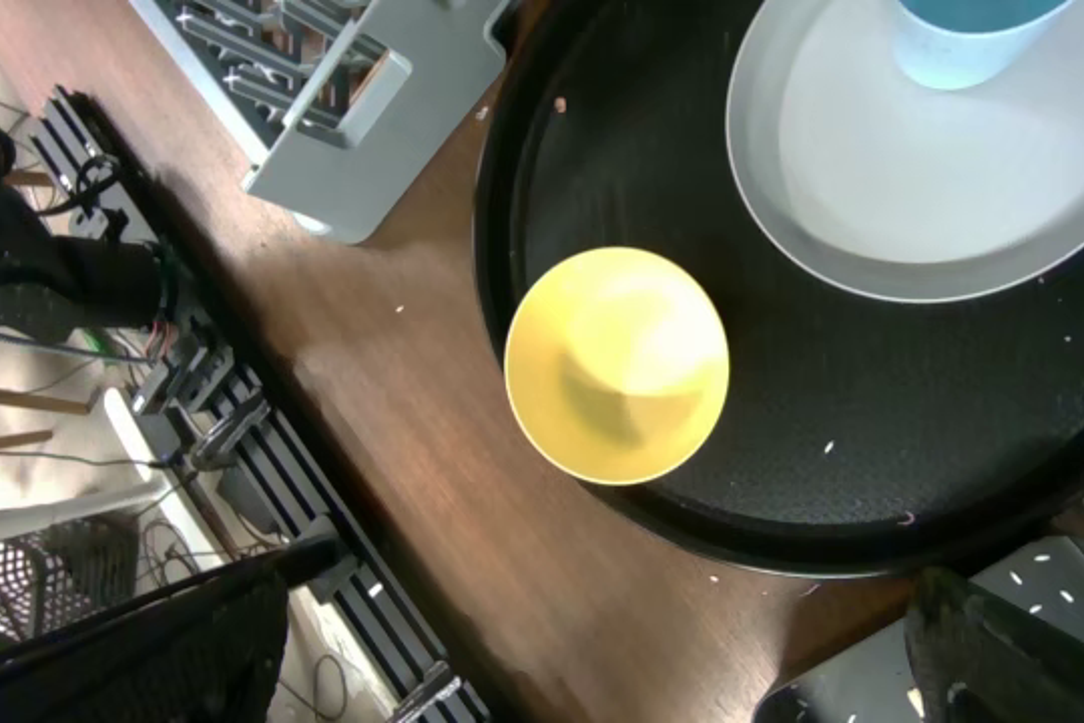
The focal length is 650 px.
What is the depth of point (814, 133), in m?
0.334
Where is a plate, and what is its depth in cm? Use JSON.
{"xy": [926, 191], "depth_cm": 31.6}
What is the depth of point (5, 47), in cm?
57.8
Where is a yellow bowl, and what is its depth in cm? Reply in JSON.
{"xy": [619, 340], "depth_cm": 37.1}
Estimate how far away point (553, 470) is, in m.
0.401
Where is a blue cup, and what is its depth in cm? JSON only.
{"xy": [962, 39], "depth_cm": 23.7}
